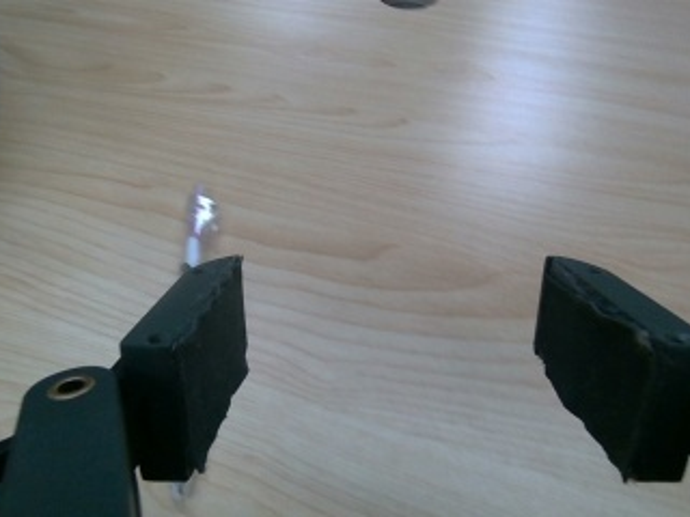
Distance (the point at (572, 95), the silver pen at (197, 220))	245 mm
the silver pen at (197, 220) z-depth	238 mm
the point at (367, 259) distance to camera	223 mm
